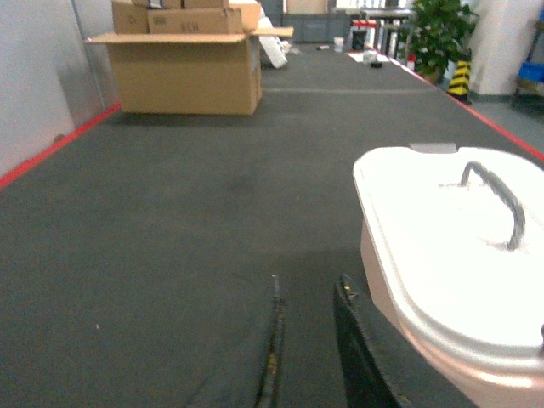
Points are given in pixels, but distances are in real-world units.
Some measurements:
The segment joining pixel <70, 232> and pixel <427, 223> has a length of 578 mm.
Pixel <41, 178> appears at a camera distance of 779 mm.
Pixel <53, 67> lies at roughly 971 mm from the camera.
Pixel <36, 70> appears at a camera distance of 908 mm.
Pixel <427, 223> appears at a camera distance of 332 mm.
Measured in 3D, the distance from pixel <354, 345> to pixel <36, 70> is 1135 mm.
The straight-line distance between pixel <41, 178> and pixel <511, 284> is 897 mm.
